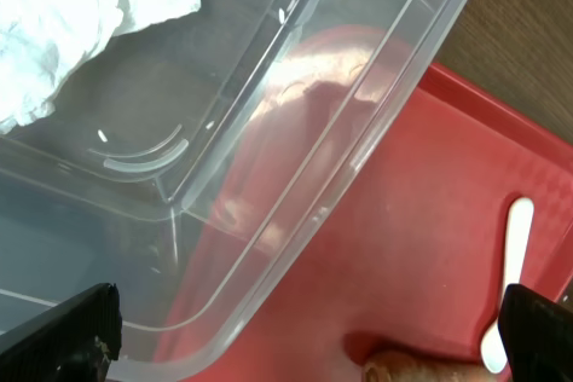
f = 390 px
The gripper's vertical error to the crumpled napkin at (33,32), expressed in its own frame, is 5.5 cm up.
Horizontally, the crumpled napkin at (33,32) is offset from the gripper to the left.
